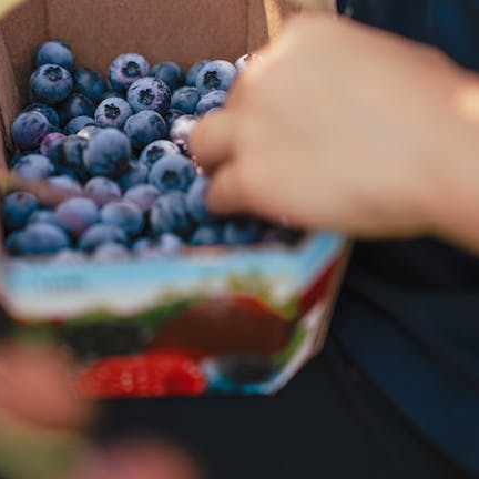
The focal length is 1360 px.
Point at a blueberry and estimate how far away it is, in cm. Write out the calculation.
Position in the image: (37, 240)
Endpoints: (6, 244), (68, 236)
Apparent size = sqrt((68 - 6)^2 + (244 - 236)^2) = 63 px
Actual size ≈ 2.1 cm
Distance from the camera = focal length * actual size / apparent size = 1360 * 2.1 / 63 = 45.3 cm
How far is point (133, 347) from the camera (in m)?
0.431
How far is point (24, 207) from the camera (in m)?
0.471
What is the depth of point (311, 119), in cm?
40.3
